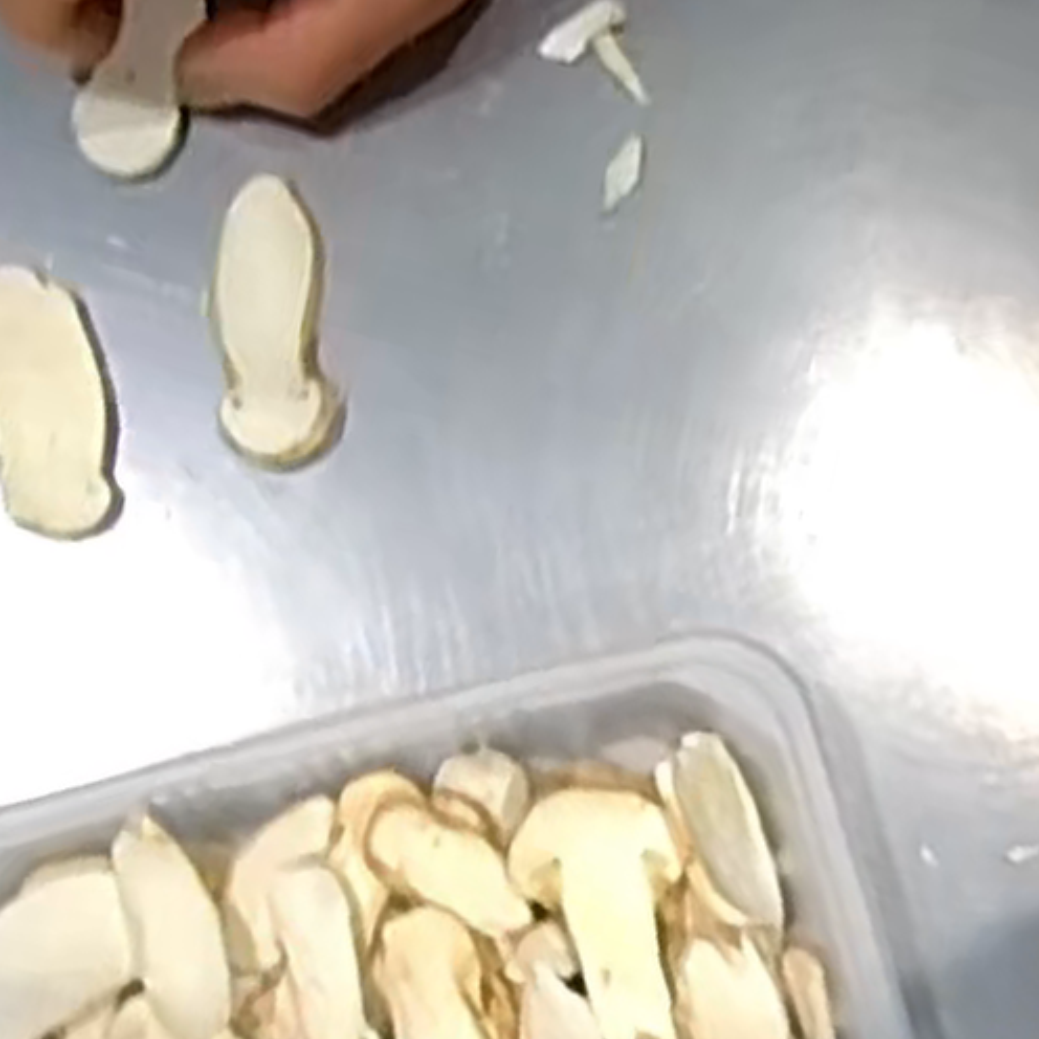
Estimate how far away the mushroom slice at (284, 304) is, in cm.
32.2
